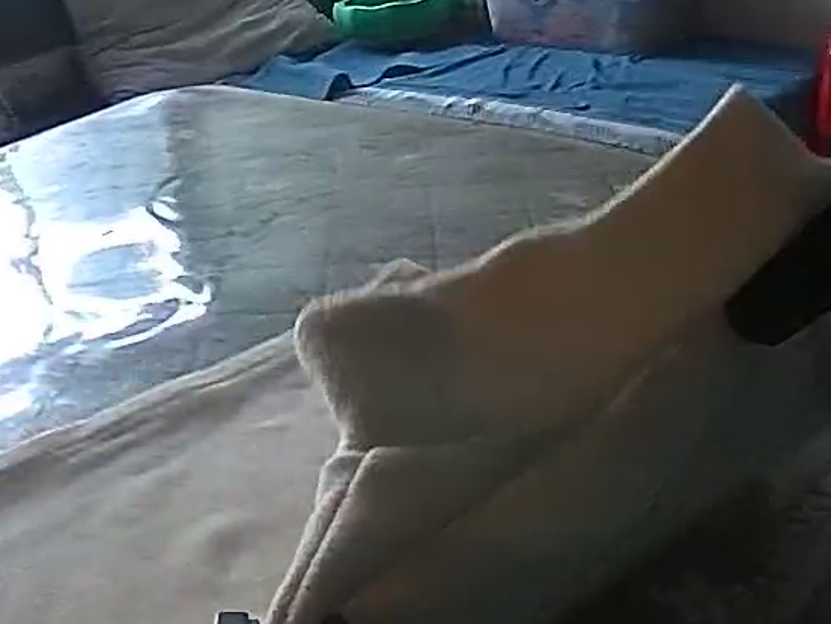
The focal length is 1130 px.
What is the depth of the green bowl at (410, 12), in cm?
246.7
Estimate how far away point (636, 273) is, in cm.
20.0
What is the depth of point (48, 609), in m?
0.315
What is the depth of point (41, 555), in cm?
34.1
